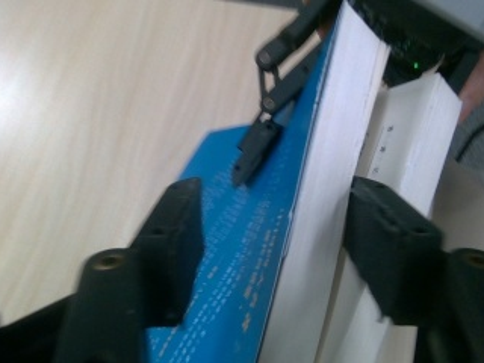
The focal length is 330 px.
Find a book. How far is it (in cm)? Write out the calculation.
Pixel: (316, 197)
Edges: (300, 183), (346, 193)
Size in pixels = √((346 − 300)² + (193 − 183)²) = 47 px
Actual size ≈ 1.6 cm
Distance from the camera = focal length × actual size ÷ size in pixels = 330 × 1.6 ÷ 47 = 11.2 cm
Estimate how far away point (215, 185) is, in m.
0.207
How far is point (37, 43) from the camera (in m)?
0.397
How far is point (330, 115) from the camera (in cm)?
11.4
